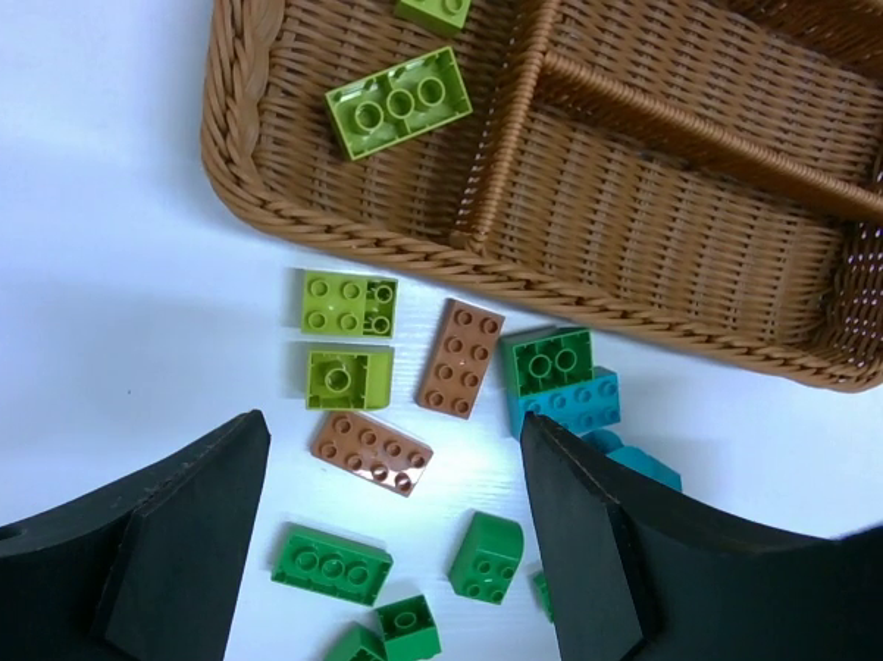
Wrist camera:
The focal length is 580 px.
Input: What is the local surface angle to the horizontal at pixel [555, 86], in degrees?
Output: 88 deg
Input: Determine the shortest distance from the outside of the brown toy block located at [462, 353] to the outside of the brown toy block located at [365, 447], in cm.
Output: 1.9 cm
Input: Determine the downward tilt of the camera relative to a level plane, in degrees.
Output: 72 deg
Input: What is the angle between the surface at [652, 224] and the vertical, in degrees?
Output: 90 deg
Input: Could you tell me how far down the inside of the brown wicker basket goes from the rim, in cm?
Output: 5.7 cm
